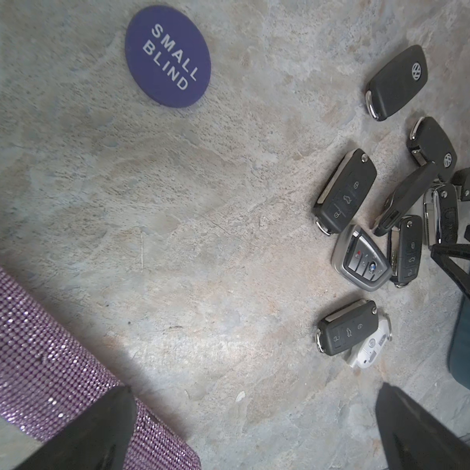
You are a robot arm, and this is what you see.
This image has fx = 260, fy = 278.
Question: Tell me the width of the black key at (393, 87) in the real world. Measure in centimeters. Tell me briefly.
Answer: About 3.5 cm.

